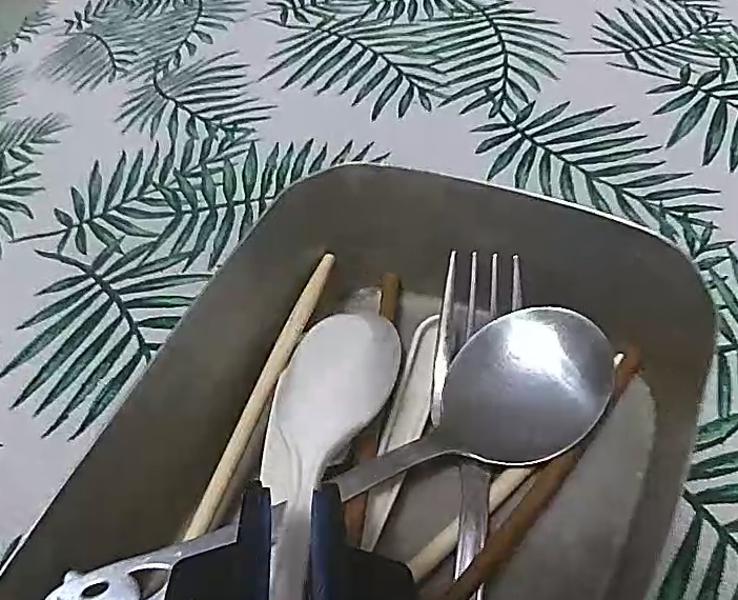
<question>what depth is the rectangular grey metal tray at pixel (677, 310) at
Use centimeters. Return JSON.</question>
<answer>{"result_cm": 15.4}</answer>
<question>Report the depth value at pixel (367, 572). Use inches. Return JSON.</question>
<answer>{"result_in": 3.6}</answer>
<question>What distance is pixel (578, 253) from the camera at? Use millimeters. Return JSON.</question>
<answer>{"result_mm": 172}</answer>
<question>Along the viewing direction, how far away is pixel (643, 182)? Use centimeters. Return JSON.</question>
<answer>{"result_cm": 24.5}</answer>
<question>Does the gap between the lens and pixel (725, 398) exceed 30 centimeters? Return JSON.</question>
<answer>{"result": false}</answer>
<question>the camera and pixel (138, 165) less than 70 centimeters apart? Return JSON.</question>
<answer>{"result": true}</answer>
